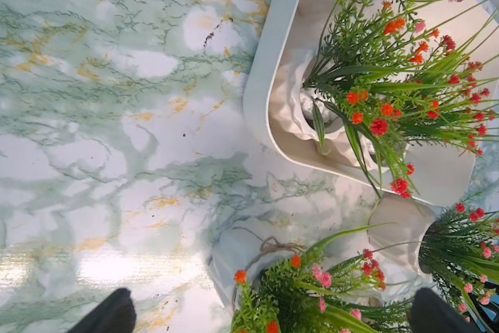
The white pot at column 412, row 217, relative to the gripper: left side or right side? Right.
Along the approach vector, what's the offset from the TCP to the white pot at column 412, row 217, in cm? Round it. Approximately 25 cm.
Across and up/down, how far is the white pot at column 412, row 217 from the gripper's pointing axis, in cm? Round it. 20 cm right / 19 cm down.
